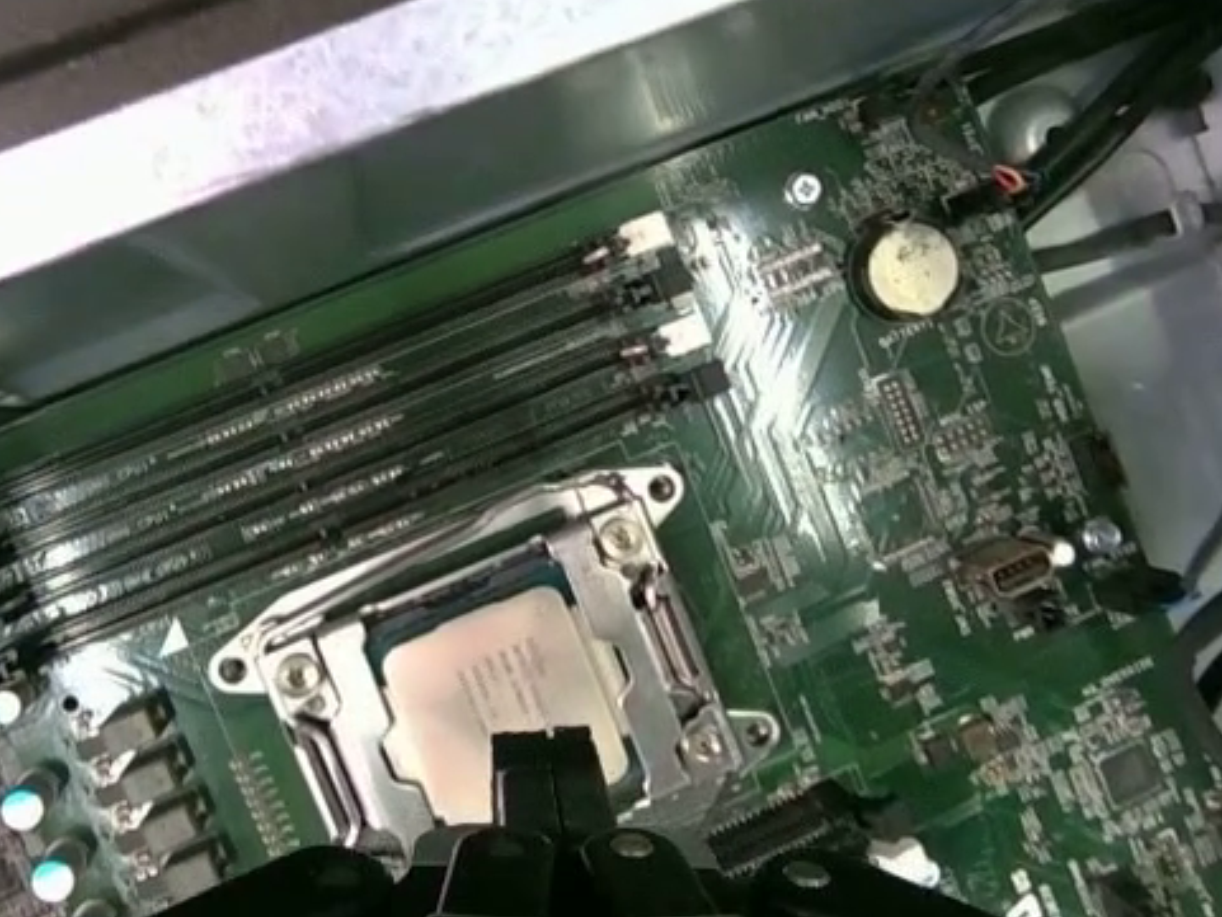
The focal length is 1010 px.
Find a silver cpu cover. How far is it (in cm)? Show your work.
Pixel: (529, 615)
Opposite edges: (279, 711), (689, 626)
Apparent size = sqrt((689 - 279)**2 + (711 - 626)**2) = 419 px
True size ~ 8.3 cm
Distance from the camera = focal length * true size / apparent size = 1010 * 8.3 / 419 = 20.0 cm
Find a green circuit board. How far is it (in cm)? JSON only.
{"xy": [875, 445], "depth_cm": 21.5}
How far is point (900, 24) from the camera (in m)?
0.17
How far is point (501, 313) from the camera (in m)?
0.20
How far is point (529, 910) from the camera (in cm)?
9.3
